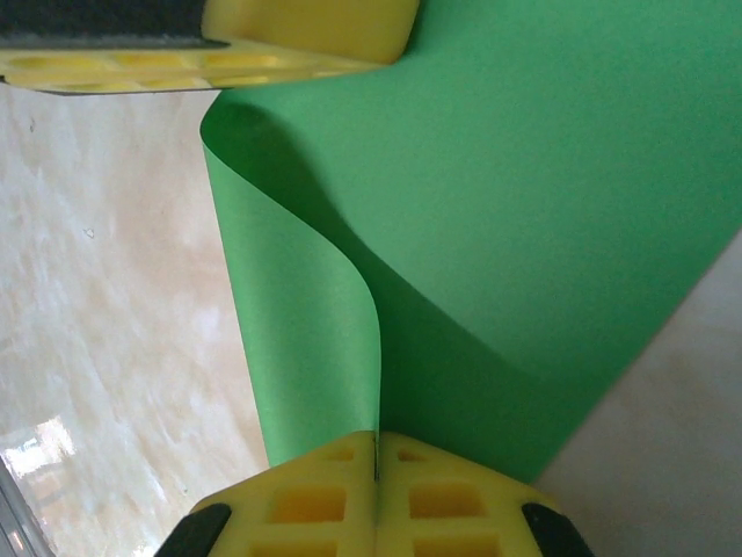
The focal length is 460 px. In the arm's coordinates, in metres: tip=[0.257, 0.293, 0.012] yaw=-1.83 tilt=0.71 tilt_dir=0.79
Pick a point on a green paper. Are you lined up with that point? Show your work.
Green paper: pixel (526, 186)
Going straight down, the gripper lands at: (379, 452)
Gap right in the picture ≈ 0.030 m
Gap up in the picture ≈ 0.052 m
Picture right, in the arm's axes = (cos(yaw), sin(yaw)) = (cos(-1.83), sin(-1.83)) = (-0.256, -0.967)
Picture up, in the arm's axes = (-sin(yaw), cos(yaw)) = (0.967, -0.256)
Move = gap right · picture right + gap up · picture up = 0.030 · (-0.256, -0.967) + 0.052 · (0.967, -0.256) = (0.043, -0.042) m
New position = tip + move = (0.257, 0.293) + (0.043, -0.042) = (0.300, 0.251) m
Distance to move = √(0.043² + (-0.042)²) = 0.060 m
Lined up (within 0.02 m)? 0.060 ≥ 0.02, so no
